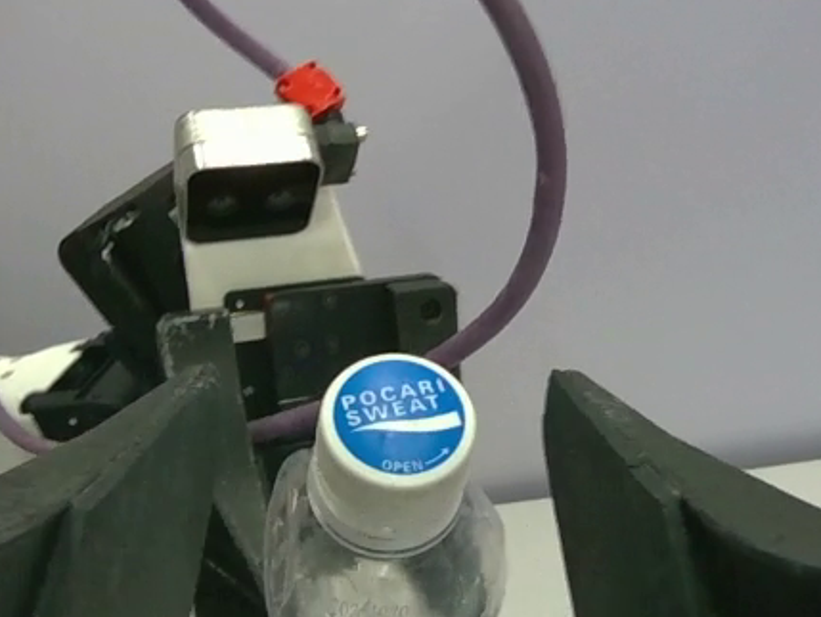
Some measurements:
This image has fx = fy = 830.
Input: Fingertip proximity: the blue label near [400, 411] or the labelled bottle near [383, 589]?
Output: The blue label
